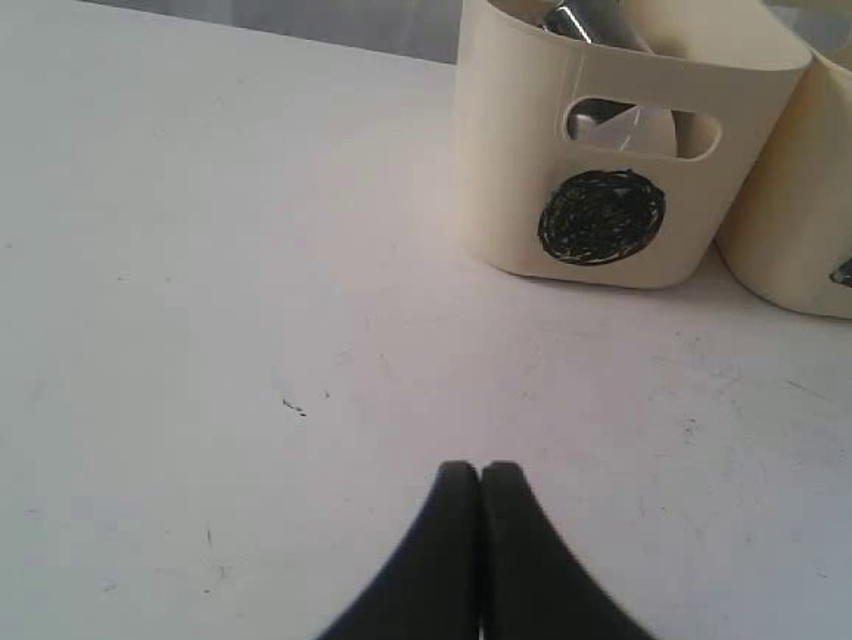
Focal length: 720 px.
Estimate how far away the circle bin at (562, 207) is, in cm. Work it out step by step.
Real size: about 15.6 cm
Edge pixels: (459, 143), (762, 143)
Size in the image = 762 - 459 = 303 px
Distance from the camera = focal length * real size / size in the image = 720 * 15.6 / 303 = 37.1 cm
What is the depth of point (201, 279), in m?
0.37
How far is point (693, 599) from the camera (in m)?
0.27
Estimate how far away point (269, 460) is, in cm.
28.6
